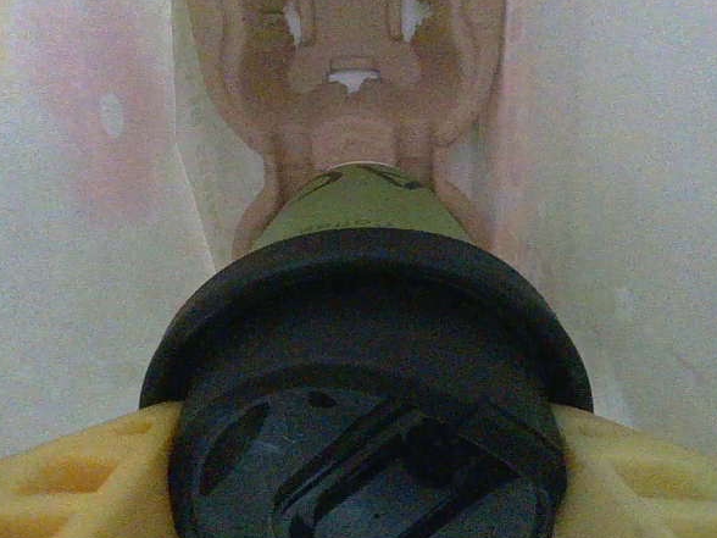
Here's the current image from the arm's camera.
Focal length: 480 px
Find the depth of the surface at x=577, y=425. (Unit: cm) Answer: roughly 8.3 centimetres
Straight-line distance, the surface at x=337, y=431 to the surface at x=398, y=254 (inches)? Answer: roughly 1.1 inches
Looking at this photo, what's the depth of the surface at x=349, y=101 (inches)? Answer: roughly 7.0 inches
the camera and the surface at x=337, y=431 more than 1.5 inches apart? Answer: yes
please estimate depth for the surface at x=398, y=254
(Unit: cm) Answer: roughly 7.6 centimetres
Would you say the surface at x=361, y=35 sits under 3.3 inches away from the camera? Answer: no
